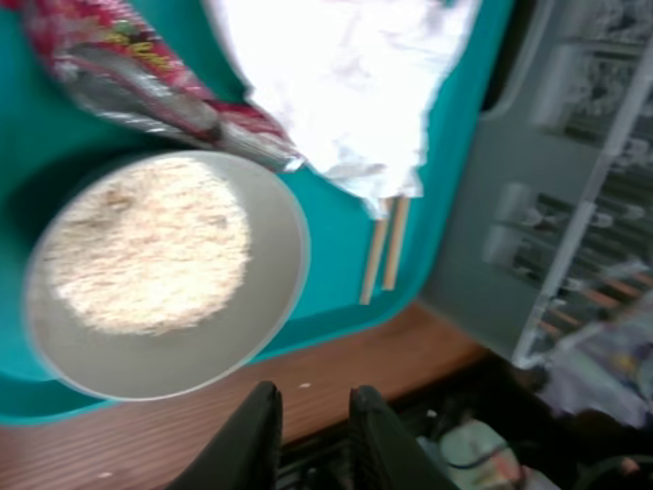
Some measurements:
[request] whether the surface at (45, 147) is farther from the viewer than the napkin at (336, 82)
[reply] No.
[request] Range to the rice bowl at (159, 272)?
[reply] 8.0 in.
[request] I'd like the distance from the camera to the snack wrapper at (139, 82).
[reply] 5.6 in.
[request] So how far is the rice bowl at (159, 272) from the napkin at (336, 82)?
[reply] 4.7 in.
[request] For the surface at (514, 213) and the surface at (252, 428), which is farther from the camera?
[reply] The surface at (514, 213).
